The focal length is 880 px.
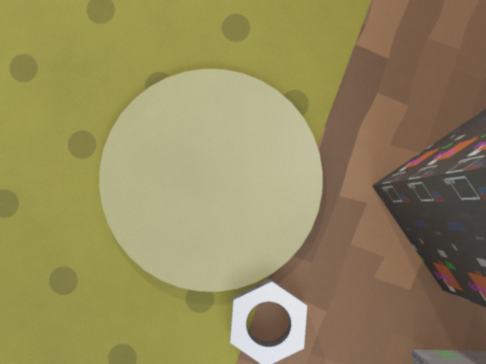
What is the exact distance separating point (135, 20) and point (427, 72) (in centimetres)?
13.7

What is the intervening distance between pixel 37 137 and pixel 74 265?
0.061m

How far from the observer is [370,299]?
400mm

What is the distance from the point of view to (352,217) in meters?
0.401

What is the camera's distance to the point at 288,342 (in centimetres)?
38.2

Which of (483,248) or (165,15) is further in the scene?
(165,15)

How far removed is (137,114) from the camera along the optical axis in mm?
398

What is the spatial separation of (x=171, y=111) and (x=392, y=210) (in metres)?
0.109

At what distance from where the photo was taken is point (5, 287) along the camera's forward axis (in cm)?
39.9

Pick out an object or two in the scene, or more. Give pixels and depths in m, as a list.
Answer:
- nut (282,343): 0.382 m

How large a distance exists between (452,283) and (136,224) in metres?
0.141

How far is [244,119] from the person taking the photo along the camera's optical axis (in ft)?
1.306

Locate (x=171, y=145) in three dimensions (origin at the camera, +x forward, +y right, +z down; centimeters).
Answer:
(39.7, -3.3, -1.6)

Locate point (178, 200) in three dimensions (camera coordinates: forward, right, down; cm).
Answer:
(39.7, -2.9, 0.8)

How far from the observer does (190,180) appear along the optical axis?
39.7 centimetres

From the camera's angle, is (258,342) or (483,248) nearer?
(483,248)

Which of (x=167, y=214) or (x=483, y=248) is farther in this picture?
(x=167, y=214)

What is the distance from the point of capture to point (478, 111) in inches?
15.87
